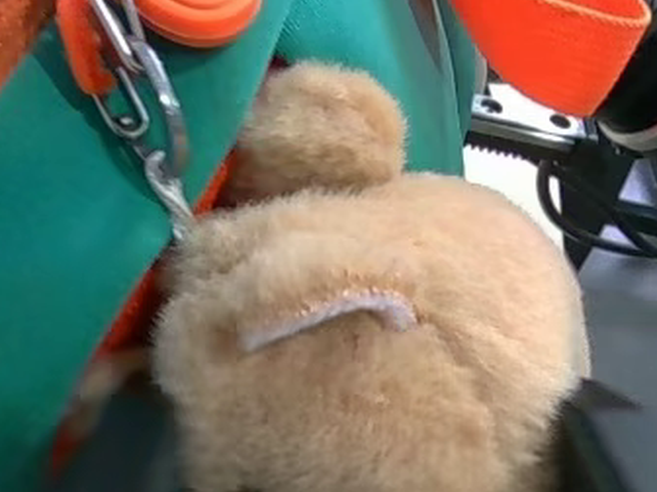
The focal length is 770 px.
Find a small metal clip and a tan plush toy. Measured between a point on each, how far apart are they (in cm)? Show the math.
Small metal clip: pixel (167, 106), depth ≈ 8.0 cm
Tan plush toy: pixel (370, 469), depth ≈ 7.4 cm
Gap across the image ≈ 4.2 cm
Depth gap = 8.0 − 7.4 = 0.6 cm
Distance = √(gap across the image² + depth gap²) = √(4.2² + 0.6²) = 4.2 cm
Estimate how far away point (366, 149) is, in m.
0.09
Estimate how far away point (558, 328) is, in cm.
8.6
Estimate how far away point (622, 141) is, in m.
0.30
